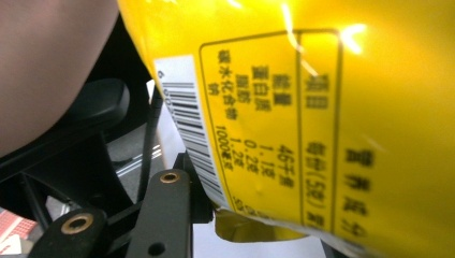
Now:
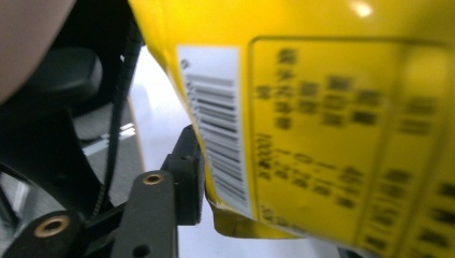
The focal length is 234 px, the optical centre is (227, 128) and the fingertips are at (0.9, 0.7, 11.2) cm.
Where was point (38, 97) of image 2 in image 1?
[76, 123]
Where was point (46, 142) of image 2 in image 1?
[84, 165]
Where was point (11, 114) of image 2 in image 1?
[56, 141]
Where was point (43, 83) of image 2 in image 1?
[80, 111]
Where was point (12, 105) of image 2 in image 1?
[56, 133]
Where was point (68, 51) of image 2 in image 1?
[101, 82]
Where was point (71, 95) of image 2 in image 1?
[104, 120]
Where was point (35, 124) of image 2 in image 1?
[75, 148]
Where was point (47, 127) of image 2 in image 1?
[85, 151]
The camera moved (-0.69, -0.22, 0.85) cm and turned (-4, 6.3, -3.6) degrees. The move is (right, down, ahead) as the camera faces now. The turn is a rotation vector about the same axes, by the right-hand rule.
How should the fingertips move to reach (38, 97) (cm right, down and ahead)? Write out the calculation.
Match in image 1: (76, 123)
Lens distortion: small
With the camera's turn undone = (76, 123) rotated by (4, -6.3, 3.6) degrees = (37, 94)
Parallax in y = 94 - 97 = -3 px, too small to triangulate
Depth: about 20.3 cm
Right of the camera: about -16.6 cm
Down from the camera: about -2.8 cm
From the fingertips = (right, down, depth) - fingertips = (-16.6, -2.8, 20.3) - (0.9, 0.7, 11.2) = (-17.5, -3.5, 9.1) cm
Would closing now pinch that exact spot? no
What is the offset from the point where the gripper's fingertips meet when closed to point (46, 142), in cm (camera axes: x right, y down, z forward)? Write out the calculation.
Match in image 1: (84, 165)
Lens distortion: small
With the camera's turn undone = (84, 165) rotated by (4, -6.3, 3.6) degrees = (46, 140)
Parallax in y = 140 - 142 = -2 px, too small to triangulate
Depth: about 25.4 cm
Right of the camera: about -19.8 cm
Down from the camera: about 1.5 cm
From the fingertips = (right, down, depth) - fingertips = (-19.8, 1.5, 25.4) - (0.9, 0.7, 11.2) = (-20.7, 0.8, 14.2) cm
Would closing now pinch that exact spot? no
